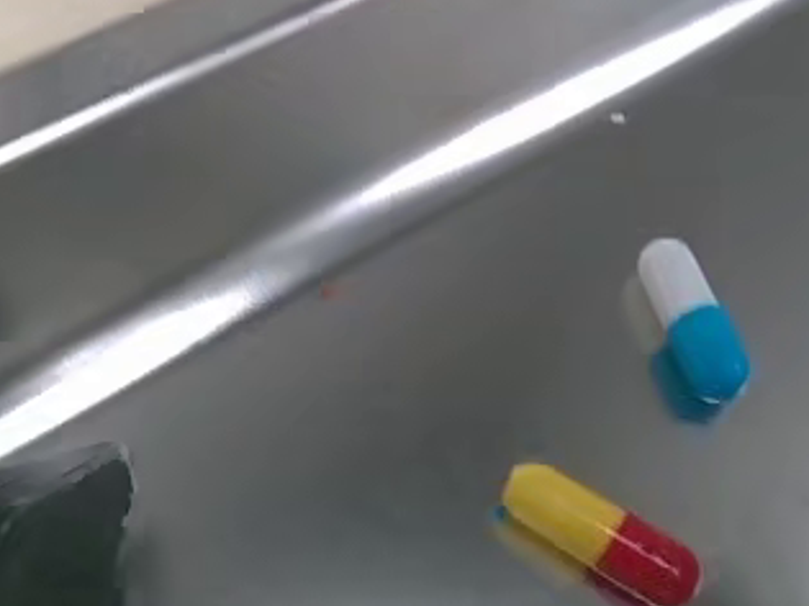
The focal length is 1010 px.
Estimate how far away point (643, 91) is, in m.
0.148
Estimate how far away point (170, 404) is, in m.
0.116
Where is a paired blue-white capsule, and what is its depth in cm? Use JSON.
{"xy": [702, 337], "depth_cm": 12.1}
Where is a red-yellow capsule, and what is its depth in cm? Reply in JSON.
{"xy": [571, 517], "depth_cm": 11.0}
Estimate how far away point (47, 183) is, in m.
0.111
